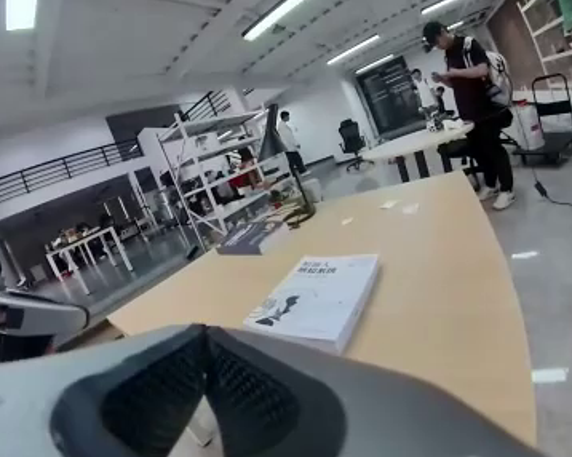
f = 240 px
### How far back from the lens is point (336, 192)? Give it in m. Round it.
4.7

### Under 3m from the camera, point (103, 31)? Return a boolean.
True

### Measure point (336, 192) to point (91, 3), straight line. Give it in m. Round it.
4.5

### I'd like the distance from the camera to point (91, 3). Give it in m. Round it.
1.1

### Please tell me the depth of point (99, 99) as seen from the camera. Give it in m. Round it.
2.2

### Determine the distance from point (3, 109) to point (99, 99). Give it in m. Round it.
1.2

